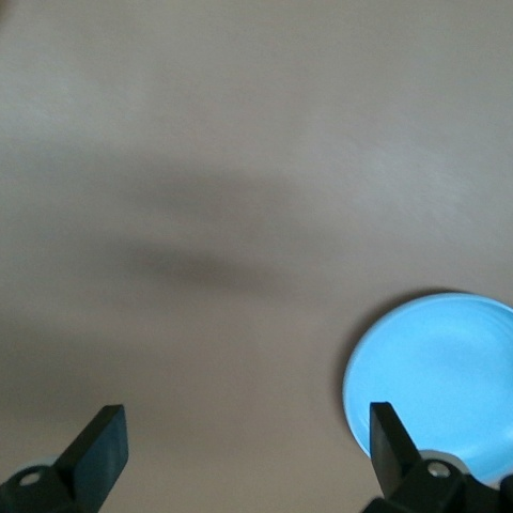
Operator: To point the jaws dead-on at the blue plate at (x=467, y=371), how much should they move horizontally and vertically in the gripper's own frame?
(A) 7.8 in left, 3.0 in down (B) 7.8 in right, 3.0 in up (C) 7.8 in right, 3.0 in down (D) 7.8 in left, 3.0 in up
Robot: (C) 7.8 in right, 3.0 in down
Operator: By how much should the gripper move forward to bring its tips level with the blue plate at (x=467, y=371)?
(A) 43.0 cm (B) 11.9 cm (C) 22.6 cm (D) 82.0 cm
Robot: (C) 22.6 cm
